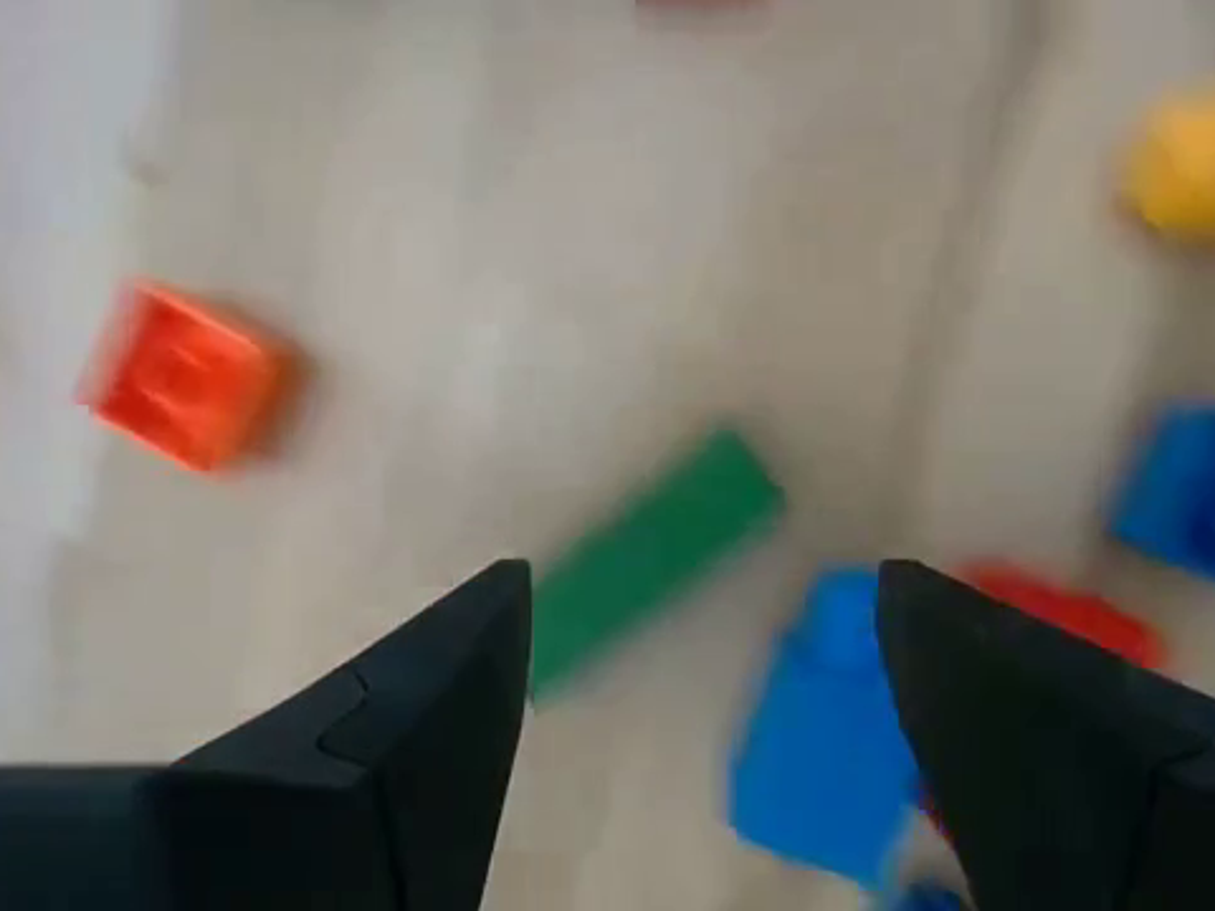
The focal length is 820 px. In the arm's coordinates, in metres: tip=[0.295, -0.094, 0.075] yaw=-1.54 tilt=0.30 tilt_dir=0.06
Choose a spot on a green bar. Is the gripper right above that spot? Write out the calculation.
Green bar: at (679, 527)
Going straight down, the gripper lands at: (672, 534)
Offset right in the image ≈ 0.002 m
Offset up in the image ≈ 0.001 m
Image right, in the arm's axes = (cos(yaw), sin(yaw)) = (cos(-1.54), sin(-1.54)) = (0.031, -1.000)
Image up, in the arm's axes = (-sin(yaw), cos(yaw)) = (1.000, 0.031)
Move = offset right * image right + offset up * image up = 0.002 * (0.031, -1.000) + 0.001 * (1.000, 0.031) = (0.001, -0.002) m
Goal = tip + move = (0.295, -0.094) + (0.001, -0.002) = (0.296, -0.096) m
Distance to move = sqrt(0.001^2 + (-0.002)^2) = 0.002 m
Lined up (within 0.02 m)? 0.002 < 0.02, so yes
